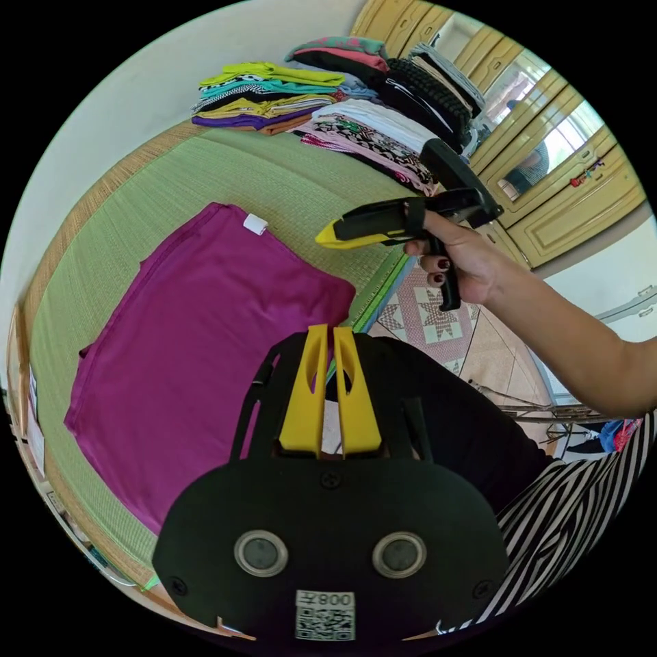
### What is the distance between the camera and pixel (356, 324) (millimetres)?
Pixel (356, 324) sits about 297 mm away.

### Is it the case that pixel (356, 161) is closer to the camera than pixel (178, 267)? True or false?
false

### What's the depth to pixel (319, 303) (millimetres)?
284 mm or so.

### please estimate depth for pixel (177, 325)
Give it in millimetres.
It's roughly 245 mm from the lens.

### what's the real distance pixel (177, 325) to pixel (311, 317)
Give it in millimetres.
About 214 mm.

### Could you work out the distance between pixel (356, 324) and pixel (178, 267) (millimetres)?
Just about 322 mm.

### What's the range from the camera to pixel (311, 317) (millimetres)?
About 279 mm from the camera.

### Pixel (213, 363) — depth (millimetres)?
Approximately 246 mm.

